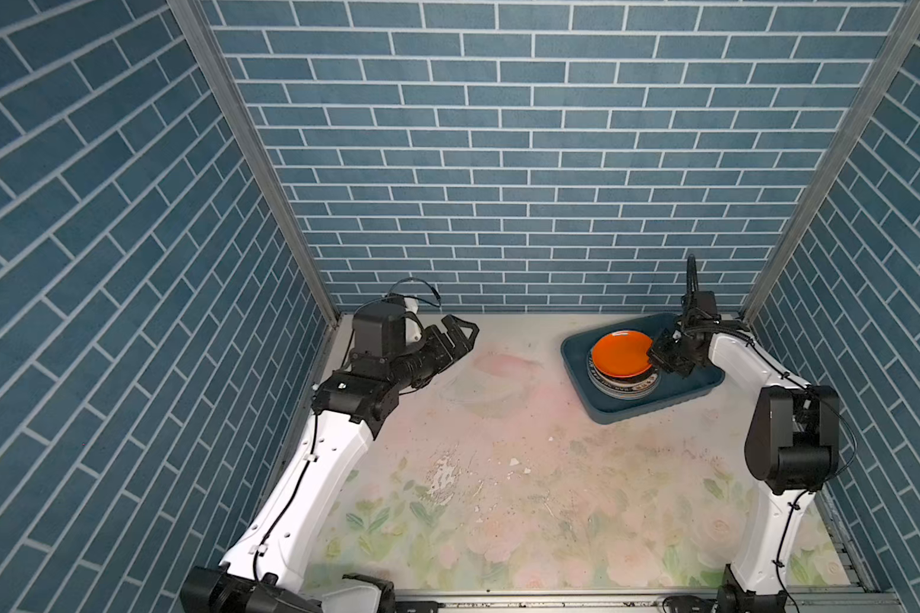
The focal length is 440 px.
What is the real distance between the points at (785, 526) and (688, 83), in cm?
78.4
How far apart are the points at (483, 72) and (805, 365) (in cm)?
95.4
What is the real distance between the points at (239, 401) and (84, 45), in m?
0.581
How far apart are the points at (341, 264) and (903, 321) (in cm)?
123.1
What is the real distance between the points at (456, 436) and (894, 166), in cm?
100.6
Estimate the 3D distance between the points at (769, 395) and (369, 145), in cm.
88.7
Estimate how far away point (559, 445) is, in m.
0.981
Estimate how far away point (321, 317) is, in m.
1.256
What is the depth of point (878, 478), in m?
0.817
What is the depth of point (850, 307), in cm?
89.2
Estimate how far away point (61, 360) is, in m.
0.534
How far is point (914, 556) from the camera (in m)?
0.747
